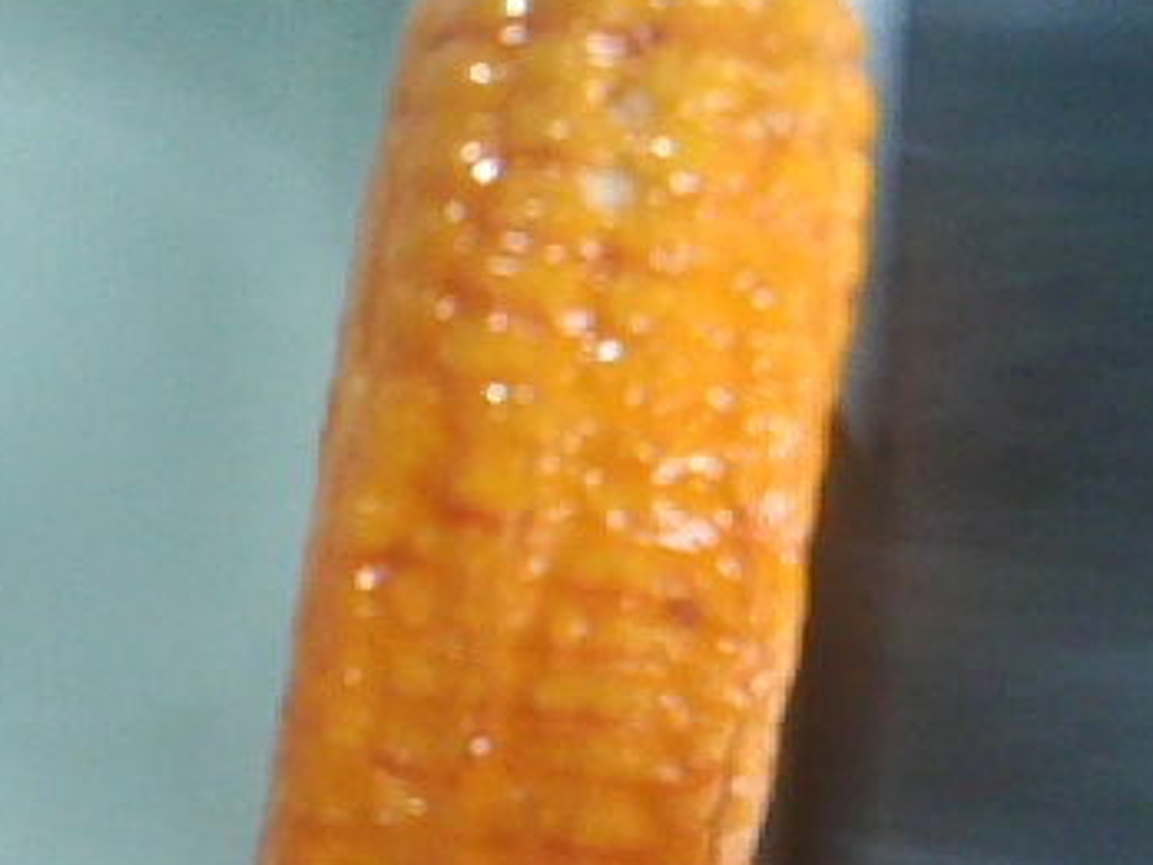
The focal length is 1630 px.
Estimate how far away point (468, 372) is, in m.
0.099
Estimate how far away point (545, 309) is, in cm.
9.8
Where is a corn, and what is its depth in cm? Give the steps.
Position in the image: (601, 306)
Opposite edges: (295, 626), (778, 707)
Size in the image = sqrt((778 - 295)^2 + (707 - 626)^2) = 490 px
True size: about 3.1 cm
Distance from the camera = focal length * true size / size in the image = 1630 * 3.1 / 490 = 10.3 cm
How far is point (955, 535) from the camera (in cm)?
15.1
